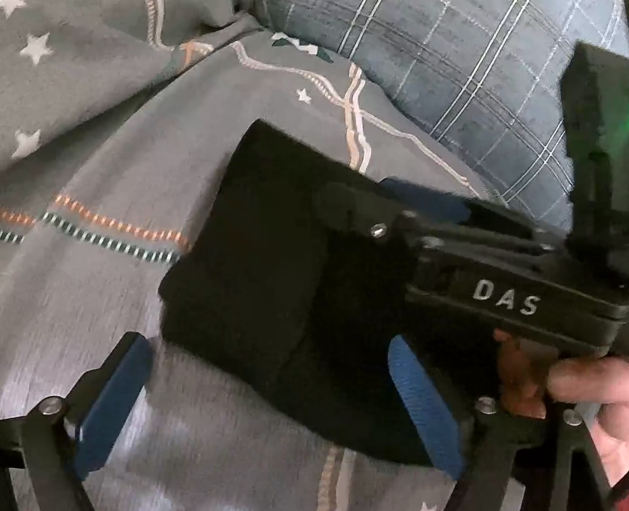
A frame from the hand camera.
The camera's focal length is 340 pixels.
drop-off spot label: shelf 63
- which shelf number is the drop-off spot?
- the drop-off spot is shelf 63.
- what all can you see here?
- a folded black cloth, grey bedding with stars and stitched lines, a plaid fabric that looks like a pillow, some fingers, and a black gripper with blue pads.
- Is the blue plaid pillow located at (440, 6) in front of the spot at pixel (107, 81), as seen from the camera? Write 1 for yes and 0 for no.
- 0
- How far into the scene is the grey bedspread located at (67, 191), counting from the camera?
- It's 4.2 inches away.
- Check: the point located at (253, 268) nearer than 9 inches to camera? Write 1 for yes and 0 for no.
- 1
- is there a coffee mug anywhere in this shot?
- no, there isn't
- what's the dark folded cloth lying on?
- on the grey bedding
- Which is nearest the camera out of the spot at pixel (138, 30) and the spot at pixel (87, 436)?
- The spot at pixel (87, 436) is nearer the lens.
